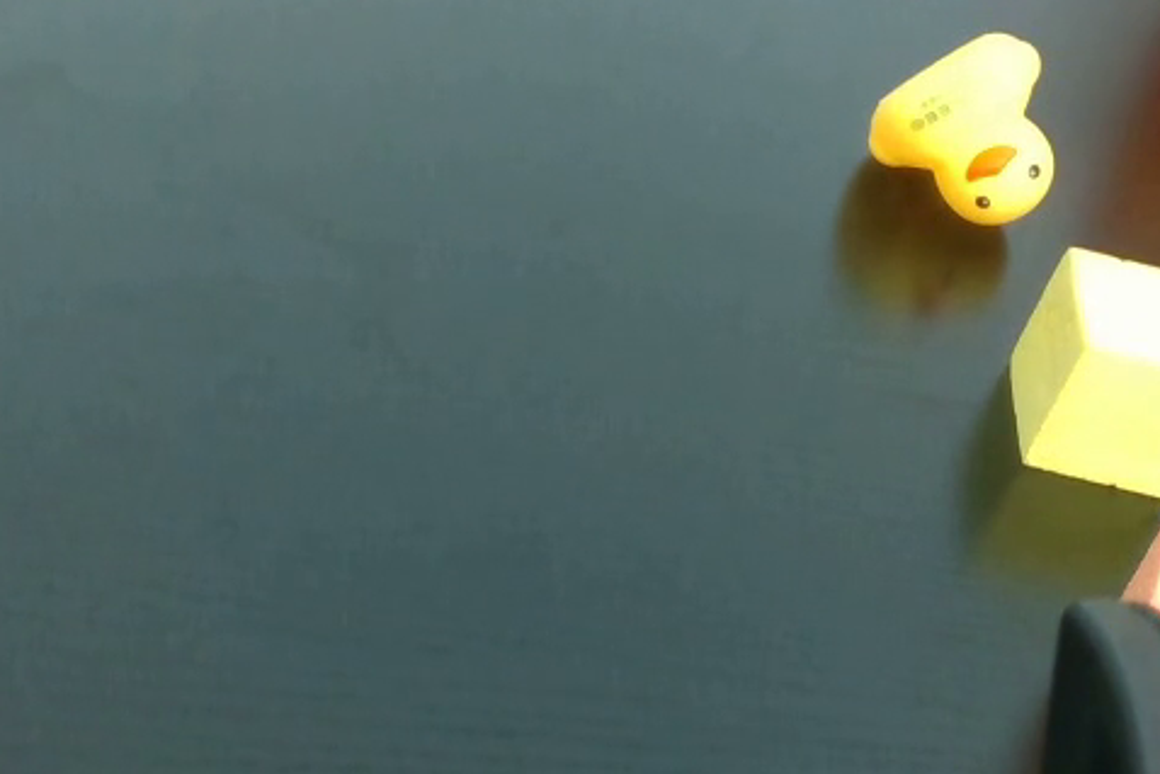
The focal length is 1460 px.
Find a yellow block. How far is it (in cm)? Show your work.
Pixel: (1129, 377)
Endpoints: (1105, 484), (1157, 270)
Size in the image = √((1157 − 1105)² + (484 − 270)²) = 220 px
Real size ≈ 4.8 cm
Depth = focal length × real size / size in the image = 1460 × 4.8 / 220 = 31.9 cm
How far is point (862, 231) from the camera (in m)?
0.38
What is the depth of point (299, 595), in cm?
25.9
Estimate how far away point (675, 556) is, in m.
0.28
